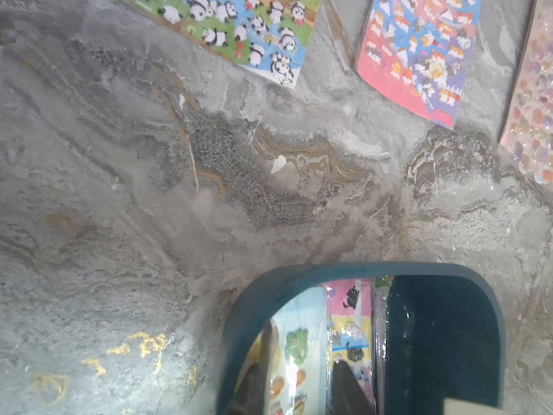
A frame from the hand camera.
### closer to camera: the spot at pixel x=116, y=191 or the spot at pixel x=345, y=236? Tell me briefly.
the spot at pixel x=116, y=191

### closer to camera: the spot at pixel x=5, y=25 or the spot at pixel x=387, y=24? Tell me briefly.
the spot at pixel x=5, y=25

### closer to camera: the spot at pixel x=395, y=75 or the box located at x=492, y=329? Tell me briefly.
the box located at x=492, y=329

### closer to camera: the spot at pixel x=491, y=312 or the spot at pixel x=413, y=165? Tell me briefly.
the spot at pixel x=491, y=312

